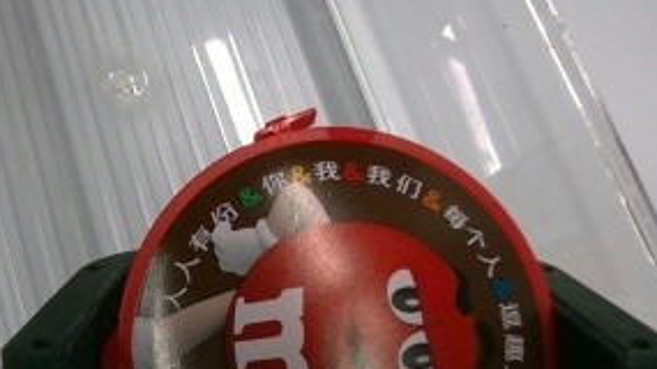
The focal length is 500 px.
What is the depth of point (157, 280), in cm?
6.2
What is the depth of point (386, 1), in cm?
17.5
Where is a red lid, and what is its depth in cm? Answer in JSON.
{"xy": [337, 356], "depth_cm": 6.1}
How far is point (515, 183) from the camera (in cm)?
16.5
